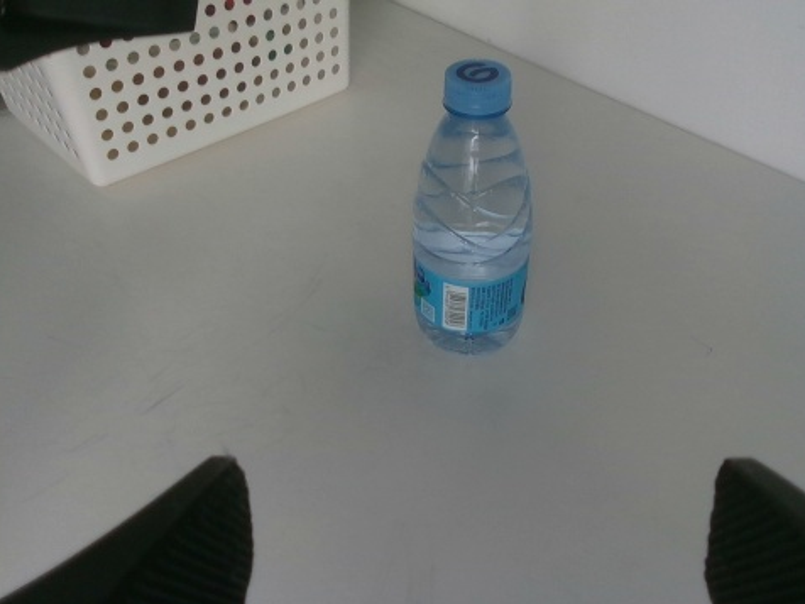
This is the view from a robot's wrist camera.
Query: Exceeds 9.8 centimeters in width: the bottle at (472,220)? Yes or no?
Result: no
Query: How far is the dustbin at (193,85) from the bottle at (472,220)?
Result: 29.0 centimeters
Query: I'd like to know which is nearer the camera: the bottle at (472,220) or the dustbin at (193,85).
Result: the bottle
